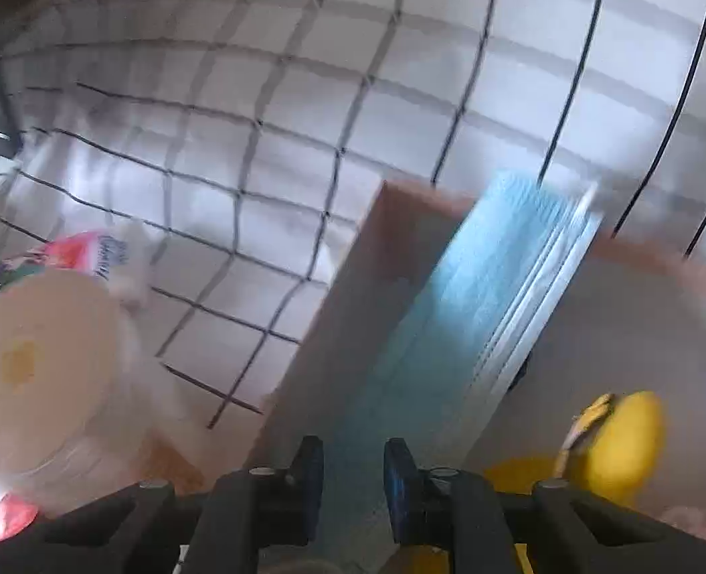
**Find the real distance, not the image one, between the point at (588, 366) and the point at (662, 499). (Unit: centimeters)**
about 6.9 cm

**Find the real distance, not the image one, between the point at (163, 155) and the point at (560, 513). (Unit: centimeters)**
about 25.4 cm

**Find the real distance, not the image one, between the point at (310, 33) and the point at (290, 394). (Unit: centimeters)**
about 17.8 cm

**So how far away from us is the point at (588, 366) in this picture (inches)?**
about 8.0 in

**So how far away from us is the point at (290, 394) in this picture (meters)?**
about 0.158 m

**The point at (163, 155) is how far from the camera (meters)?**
about 0.254 m

